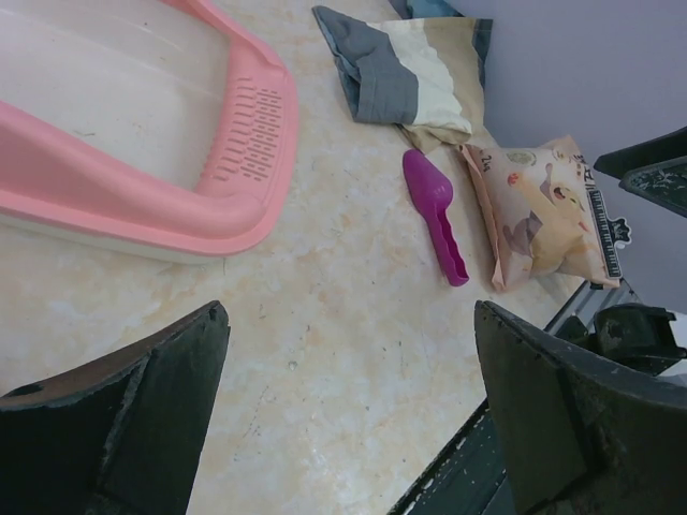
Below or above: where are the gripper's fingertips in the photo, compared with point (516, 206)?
Below.
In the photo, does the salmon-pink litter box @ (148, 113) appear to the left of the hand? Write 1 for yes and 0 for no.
1
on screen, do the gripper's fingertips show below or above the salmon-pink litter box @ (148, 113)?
Below.
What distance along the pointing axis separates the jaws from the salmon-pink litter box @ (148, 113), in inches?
Approx. 13 inches.
